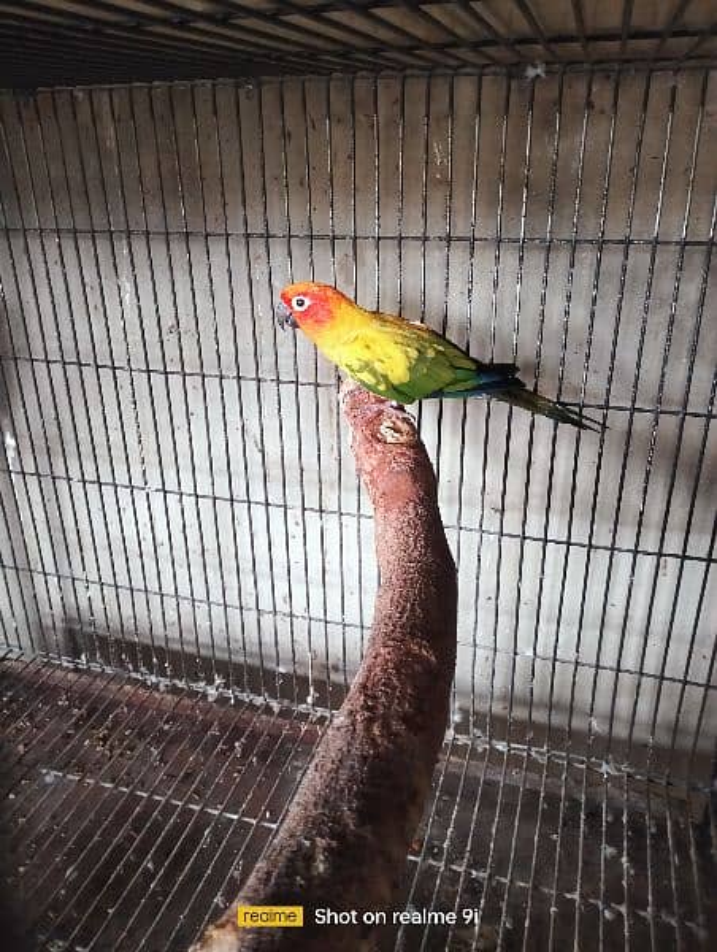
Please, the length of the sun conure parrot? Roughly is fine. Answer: It's 11 inches long.
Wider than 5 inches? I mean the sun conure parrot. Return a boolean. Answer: False
